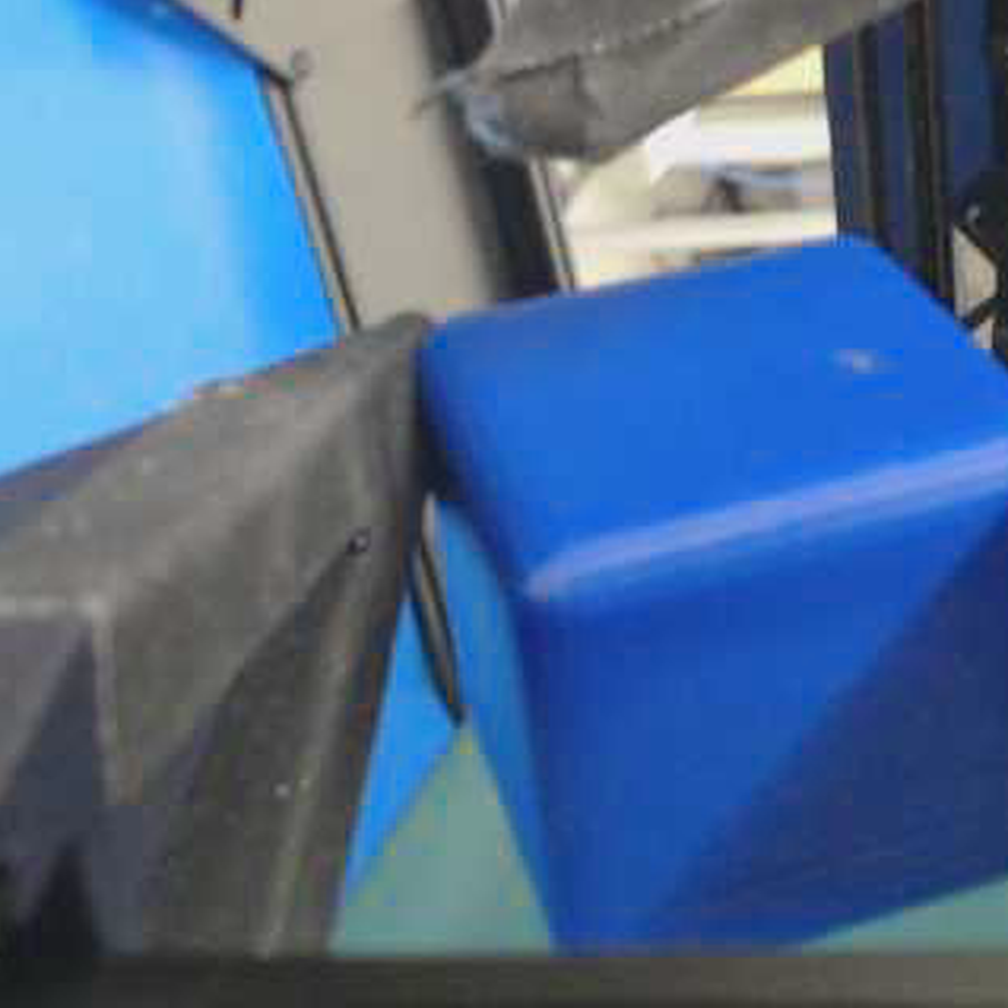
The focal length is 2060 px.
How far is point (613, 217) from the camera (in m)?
2.07
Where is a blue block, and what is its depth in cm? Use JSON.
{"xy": [762, 515], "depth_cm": 12.6}
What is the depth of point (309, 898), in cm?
12.9
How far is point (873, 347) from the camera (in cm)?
14.3
